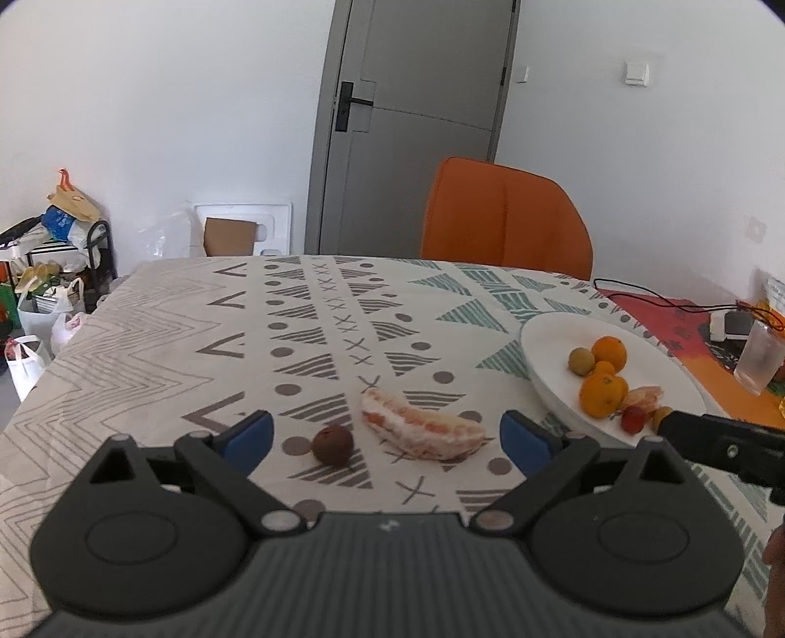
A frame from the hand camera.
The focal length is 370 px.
Operator: Does the small brown fruit seen at column 332, row 444 fail to be nearer the camera than the orange chair seen at column 506, row 221?
Robot: no
Operator: Is a rightward sweep from the image centre the one that risks meeting the plate seen at column 555, row 334?
Robot: yes
Operator: With the gripper at the image centre, which of its sides is more likely to bump the plate seen at column 555, row 334, right or left?
Robot: right
Operator: Sorting objects by depth in ascending order, with depth measured from the camera, which comes first, the small brown fruit seen at column 332, row 444 or the door seen at column 417, row 123?
Robot: the small brown fruit
